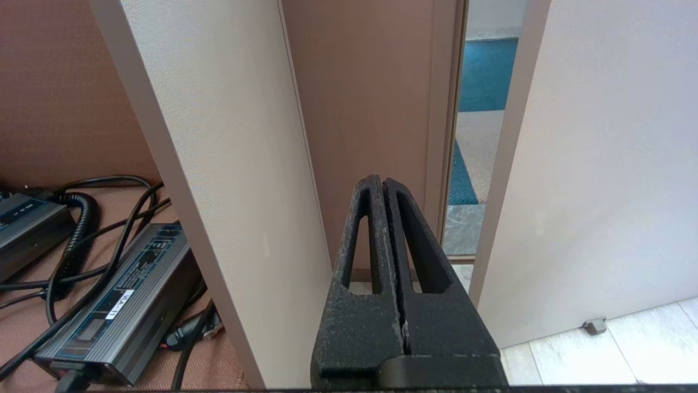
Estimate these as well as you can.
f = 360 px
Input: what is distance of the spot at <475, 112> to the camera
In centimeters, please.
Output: 172
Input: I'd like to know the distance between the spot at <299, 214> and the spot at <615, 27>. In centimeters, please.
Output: 53
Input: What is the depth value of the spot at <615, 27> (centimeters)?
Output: 43
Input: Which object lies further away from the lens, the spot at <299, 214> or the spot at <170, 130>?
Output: spot at <299, 214>
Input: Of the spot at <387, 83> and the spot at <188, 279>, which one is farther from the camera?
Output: spot at <387, 83>
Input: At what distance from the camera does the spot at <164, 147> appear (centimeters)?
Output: 27
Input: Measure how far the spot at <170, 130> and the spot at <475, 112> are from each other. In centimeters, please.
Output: 168
